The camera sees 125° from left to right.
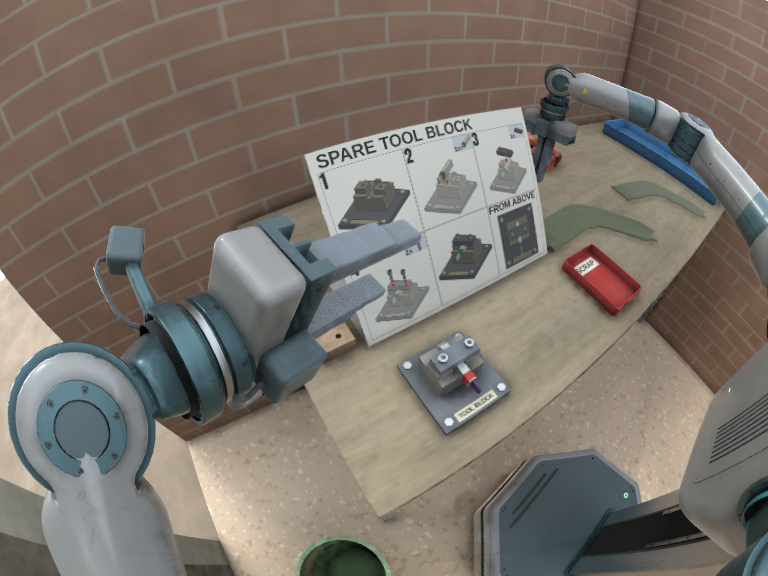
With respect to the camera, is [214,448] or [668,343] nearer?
[214,448]

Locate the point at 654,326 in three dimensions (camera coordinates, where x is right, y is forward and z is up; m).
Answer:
(1.479, 1.518, -0.210)

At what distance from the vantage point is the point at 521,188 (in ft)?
1.991

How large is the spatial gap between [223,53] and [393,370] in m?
0.643

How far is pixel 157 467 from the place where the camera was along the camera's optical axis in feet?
3.739

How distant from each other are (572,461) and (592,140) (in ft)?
3.781

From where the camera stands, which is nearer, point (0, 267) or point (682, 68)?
point (0, 267)

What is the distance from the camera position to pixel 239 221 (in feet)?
2.540

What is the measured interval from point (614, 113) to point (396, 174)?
55.0 cm

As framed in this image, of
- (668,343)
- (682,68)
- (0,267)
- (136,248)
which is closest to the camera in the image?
(136,248)

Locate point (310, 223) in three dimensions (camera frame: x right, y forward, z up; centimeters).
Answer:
(-16.4, 76.3, 14.4)

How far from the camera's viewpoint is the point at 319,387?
50.3 cm

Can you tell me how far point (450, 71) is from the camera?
2.557ft

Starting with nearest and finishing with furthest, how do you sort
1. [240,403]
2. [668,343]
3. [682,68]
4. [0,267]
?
[240,403]
[0,267]
[682,68]
[668,343]

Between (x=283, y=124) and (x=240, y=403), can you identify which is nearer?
(x=240, y=403)

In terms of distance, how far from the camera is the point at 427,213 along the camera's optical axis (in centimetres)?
53.4

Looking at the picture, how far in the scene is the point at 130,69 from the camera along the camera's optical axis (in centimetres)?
42.5

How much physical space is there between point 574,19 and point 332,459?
5.914 ft

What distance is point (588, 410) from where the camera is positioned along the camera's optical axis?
1.279 m

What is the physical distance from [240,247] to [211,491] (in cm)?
138.7

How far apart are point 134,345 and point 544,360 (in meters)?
0.542

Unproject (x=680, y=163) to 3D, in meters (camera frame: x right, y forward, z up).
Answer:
(1.251, 1.045, 0.525)

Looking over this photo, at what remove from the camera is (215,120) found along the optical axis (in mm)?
589
